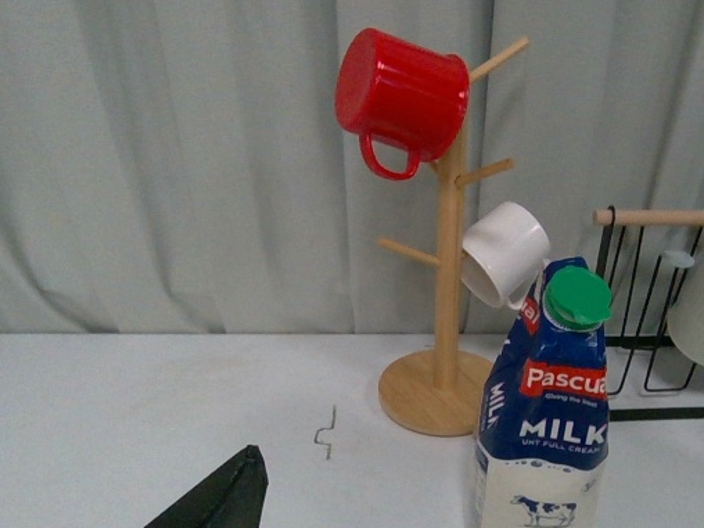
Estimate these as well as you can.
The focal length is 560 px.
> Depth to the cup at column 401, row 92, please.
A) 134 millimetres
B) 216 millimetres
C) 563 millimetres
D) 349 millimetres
D)
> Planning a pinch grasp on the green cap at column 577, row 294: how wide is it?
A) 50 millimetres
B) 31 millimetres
B)
